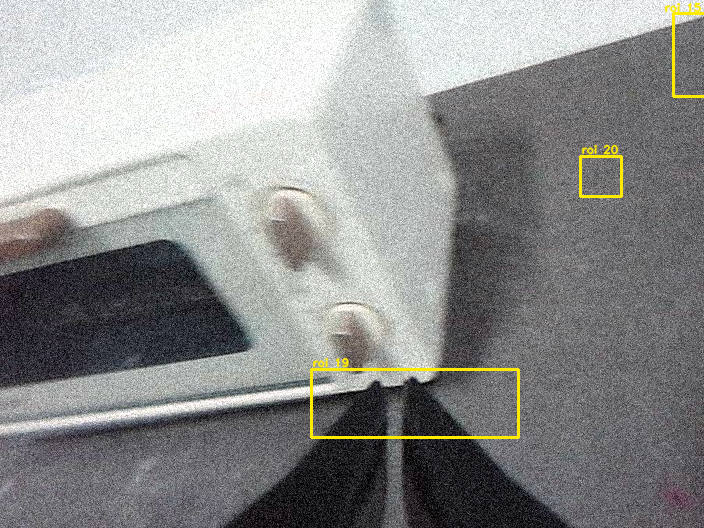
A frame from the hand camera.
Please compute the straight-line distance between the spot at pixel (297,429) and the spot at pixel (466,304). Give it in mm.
142

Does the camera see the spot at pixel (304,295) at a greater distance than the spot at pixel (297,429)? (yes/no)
no

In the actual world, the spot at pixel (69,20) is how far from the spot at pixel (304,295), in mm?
617

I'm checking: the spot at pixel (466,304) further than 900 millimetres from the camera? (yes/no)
no

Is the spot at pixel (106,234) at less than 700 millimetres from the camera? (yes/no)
yes

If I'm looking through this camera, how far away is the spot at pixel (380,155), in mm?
338

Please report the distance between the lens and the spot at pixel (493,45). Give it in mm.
706

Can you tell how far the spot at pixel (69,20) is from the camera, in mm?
772

